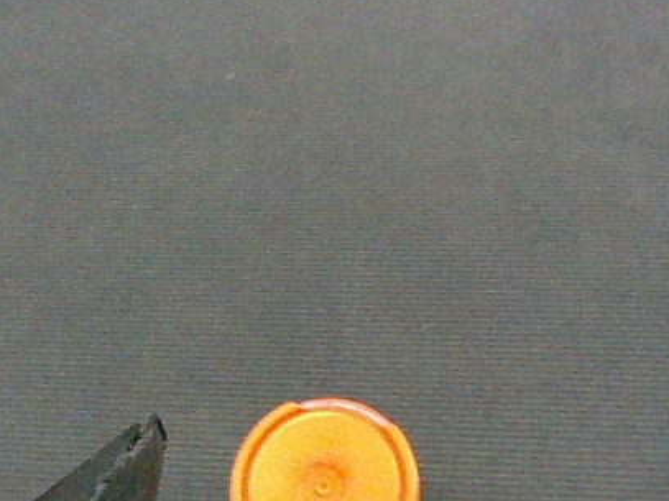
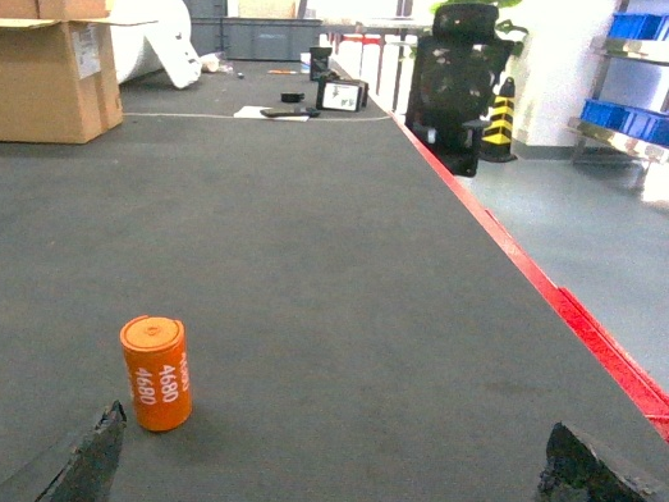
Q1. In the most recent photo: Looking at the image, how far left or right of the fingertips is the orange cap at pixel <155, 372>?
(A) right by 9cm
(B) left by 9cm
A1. B

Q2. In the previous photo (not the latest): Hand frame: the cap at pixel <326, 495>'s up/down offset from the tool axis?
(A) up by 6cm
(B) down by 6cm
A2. B

